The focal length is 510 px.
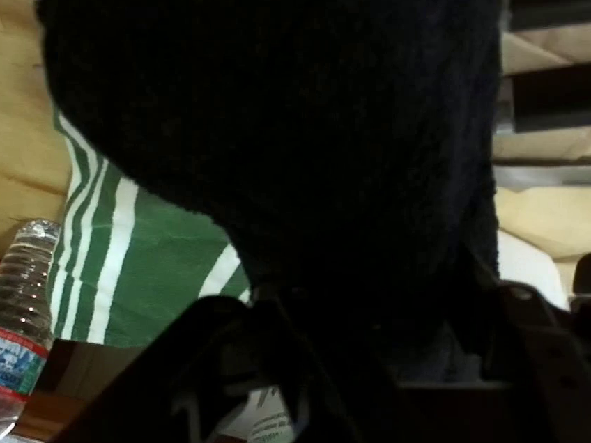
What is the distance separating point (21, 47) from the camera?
0.268m

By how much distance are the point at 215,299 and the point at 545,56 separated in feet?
0.526

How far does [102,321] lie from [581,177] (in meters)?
0.326

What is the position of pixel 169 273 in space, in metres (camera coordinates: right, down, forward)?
(-0.085, 0.035, 0.340)

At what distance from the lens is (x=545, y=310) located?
0.121m

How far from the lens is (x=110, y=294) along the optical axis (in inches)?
14.33

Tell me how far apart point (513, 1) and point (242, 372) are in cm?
14.8

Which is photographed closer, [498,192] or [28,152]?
[498,192]

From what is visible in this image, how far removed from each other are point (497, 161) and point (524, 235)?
2.85 inches

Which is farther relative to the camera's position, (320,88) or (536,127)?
(536,127)

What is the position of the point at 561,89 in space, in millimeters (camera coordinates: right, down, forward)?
(103, -51, 200)

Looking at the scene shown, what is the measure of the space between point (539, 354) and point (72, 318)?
1.158 ft

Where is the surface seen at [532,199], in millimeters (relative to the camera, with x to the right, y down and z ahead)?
(121, -11, 264)

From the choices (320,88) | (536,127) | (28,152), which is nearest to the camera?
(320,88)

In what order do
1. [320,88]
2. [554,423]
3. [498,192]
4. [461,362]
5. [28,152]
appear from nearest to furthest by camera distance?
[554,423] → [320,88] → [461,362] → [498,192] → [28,152]

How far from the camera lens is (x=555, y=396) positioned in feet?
0.277

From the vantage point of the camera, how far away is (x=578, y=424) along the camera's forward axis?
3.04 inches

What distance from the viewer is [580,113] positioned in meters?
0.199

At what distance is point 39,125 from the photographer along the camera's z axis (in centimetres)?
32.6

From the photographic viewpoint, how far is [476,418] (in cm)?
8.9

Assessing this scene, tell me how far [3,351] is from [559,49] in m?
0.401

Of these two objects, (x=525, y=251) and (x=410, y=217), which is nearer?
(x=410, y=217)

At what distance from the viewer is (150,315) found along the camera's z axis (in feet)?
1.221
